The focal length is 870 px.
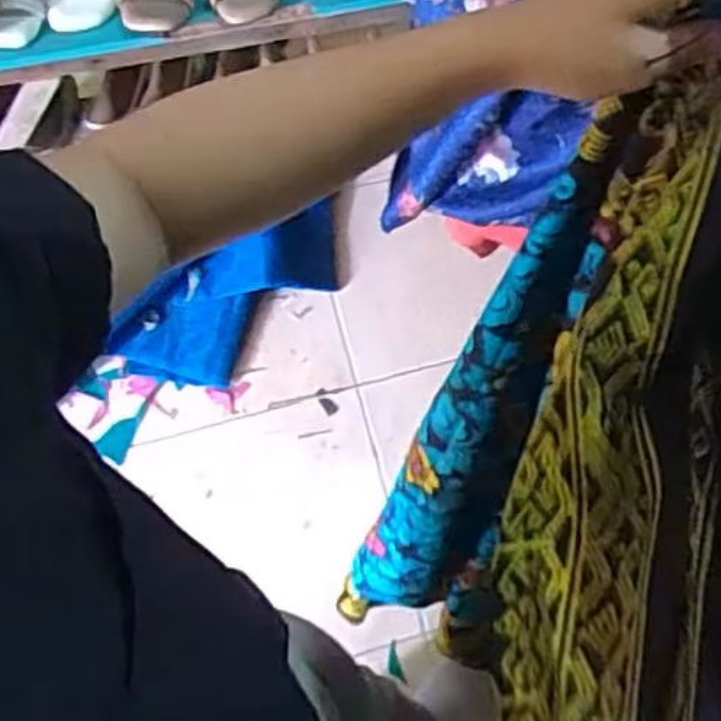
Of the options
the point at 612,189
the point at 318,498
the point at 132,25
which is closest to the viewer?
the point at 612,189

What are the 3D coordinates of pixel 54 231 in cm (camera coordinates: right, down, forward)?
(-11.6, -5.0, 33.8)

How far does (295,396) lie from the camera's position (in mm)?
1514

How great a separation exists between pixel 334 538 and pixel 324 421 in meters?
0.190

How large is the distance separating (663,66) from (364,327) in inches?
47.57

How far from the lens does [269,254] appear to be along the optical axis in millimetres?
1568

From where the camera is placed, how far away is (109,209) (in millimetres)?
423

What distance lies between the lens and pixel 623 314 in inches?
14.98

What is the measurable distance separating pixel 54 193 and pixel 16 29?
0.842 m

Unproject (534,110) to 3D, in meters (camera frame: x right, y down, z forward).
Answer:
(0.160, -0.229, 0.770)

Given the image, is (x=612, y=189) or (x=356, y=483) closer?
(x=612, y=189)

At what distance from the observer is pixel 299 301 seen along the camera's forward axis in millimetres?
1595

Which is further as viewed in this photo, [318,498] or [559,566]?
[318,498]

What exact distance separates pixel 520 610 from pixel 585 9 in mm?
265

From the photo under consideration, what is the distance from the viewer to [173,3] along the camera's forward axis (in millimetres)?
1056

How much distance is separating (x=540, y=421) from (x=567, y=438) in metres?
0.015

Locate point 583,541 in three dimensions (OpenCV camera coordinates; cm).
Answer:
(10.0, 8.0, 39.2)

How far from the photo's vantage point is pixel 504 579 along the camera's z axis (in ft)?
1.324

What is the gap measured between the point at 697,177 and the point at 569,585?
186 mm

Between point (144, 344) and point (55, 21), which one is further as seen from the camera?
point (144, 344)

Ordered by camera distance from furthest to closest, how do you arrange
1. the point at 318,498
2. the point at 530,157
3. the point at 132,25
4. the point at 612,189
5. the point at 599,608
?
the point at 318,498
the point at 132,25
the point at 530,157
the point at 612,189
the point at 599,608

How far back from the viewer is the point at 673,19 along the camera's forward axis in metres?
0.352

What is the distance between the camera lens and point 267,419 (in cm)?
149.4
